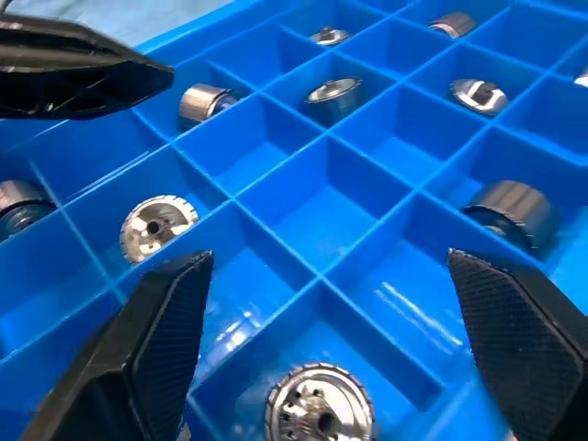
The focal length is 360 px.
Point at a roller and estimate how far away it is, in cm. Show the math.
Position in the image: (319, 408)
Edge pixels: (266, 401), (370, 401)
Apparent size = 370 - 266 = 104 px
True size ≈ 3.6 cm
Depth = focal length * true size / apparent size = 360 * 3.6 / 104 = 12.5 cm
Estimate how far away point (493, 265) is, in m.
0.083
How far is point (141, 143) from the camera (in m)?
0.216
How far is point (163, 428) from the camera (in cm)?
6.8
